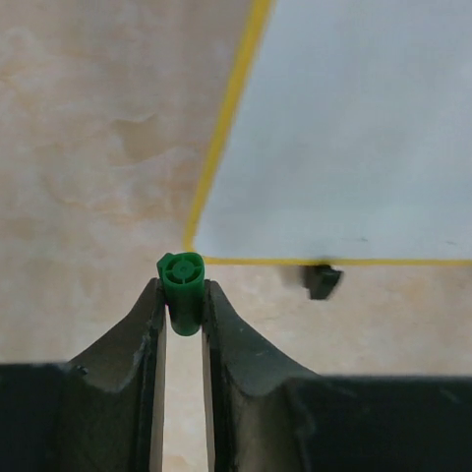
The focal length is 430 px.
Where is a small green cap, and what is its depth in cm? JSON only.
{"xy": [180, 267], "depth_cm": 11.4}
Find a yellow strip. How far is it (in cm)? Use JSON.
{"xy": [253, 24], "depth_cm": 13.6}
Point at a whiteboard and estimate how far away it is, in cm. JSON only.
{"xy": [403, 147], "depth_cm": 18.9}
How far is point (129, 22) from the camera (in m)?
0.279
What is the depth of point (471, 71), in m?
0.157
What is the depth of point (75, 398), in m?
0.038
